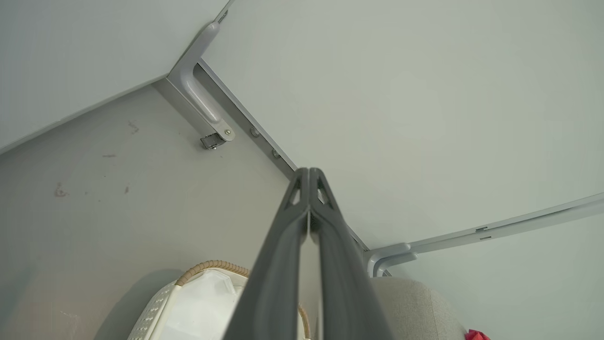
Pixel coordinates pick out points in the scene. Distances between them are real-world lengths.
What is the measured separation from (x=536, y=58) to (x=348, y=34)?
38.5cm

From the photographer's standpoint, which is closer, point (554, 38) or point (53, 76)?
point (53, 76)

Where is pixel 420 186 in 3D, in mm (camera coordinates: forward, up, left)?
(707, -74, -362)

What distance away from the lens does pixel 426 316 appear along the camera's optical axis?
0.530m

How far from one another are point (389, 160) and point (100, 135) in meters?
0.696

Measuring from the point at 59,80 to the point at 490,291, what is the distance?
1.422m

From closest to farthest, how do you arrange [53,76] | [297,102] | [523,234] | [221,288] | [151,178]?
[53,76] → [221,288] → [151,178] → [297,102] → [523,234]

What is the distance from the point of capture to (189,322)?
15.02 inches

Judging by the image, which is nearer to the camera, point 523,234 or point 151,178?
point 151,178

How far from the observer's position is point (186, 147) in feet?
1.887

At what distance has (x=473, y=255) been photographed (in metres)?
0.831

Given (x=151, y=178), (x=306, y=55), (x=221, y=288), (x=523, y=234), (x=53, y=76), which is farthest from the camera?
(x=523, y=234)

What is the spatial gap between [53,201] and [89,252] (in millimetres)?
100

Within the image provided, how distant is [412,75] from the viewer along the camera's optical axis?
528 millimetres

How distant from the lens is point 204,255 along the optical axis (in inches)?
19.83

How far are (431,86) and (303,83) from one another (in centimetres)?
30.7

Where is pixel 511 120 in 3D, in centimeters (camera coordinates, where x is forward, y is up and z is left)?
(53.2, 10.0, -49.8)

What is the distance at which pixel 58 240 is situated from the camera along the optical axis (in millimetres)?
337

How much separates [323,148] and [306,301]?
45.8cm

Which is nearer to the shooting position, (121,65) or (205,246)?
(121,65)

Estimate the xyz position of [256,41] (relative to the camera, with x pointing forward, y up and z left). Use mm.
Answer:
(562, 297, 112)

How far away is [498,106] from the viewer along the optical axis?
0.521 metres

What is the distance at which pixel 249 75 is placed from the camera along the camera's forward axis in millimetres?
618
